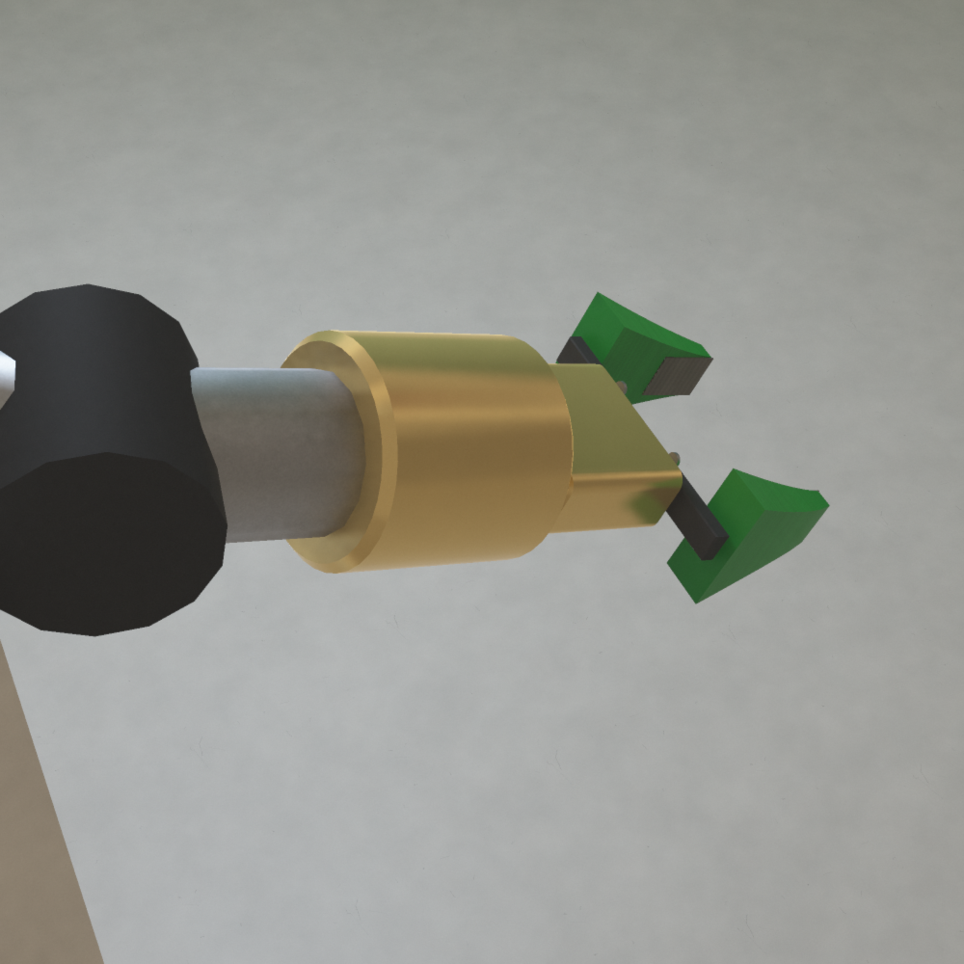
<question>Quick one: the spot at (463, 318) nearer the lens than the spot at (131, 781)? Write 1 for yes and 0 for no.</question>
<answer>0</answer>
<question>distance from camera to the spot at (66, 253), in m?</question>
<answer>2.03 meters</answer>
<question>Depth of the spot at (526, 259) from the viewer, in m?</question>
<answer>2.00 meters</answer>
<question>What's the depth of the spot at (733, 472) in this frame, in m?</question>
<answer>0.54 meters</answer>
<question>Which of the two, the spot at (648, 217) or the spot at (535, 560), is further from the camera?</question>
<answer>the spot at (648, 217)</answer>
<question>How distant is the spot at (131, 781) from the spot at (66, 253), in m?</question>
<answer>0.80 meters</answer>
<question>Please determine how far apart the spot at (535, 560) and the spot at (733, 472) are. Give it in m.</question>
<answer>1.11 meters</answer>
